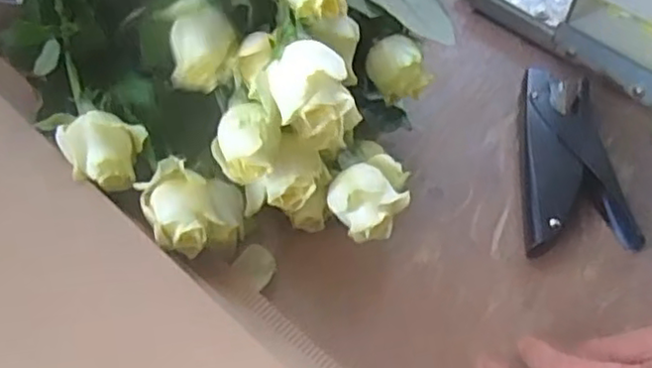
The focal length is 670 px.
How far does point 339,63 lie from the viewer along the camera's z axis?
37.8 centimetres

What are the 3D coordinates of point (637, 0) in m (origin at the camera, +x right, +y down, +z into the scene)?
(0.235, -0.138, 0.513)

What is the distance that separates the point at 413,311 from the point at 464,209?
8.9 centimetres

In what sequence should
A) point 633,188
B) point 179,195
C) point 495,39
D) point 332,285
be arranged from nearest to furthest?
point 179,195, point 332,285, point 633,188, point 495,39

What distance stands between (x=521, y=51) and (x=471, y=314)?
24.4 centimetres

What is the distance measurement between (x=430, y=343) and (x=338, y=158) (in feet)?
0.435

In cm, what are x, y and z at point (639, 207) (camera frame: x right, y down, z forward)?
(22.3, 1.7, 47.7)

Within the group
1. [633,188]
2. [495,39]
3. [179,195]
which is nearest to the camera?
[179,195]

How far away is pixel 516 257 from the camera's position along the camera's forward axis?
450 millimetres

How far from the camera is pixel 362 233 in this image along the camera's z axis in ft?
1.368

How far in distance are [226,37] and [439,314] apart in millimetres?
216

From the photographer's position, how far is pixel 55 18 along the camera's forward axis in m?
0.482

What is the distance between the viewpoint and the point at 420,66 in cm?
44.9

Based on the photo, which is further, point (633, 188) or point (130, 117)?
point (633, 188)

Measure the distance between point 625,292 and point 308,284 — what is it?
0.207 meters

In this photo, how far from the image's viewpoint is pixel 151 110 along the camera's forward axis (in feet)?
1.450

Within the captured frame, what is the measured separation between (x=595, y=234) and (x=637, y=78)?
140 millimetres

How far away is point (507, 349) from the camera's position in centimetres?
40.9

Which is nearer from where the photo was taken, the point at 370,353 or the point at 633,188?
the point at 370,353

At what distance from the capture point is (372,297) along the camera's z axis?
17.03 inches

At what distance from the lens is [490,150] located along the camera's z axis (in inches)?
19.74

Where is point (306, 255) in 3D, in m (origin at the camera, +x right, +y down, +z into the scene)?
(-0.013, 0.048, 0.446)

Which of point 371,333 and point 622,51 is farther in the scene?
point 622,51
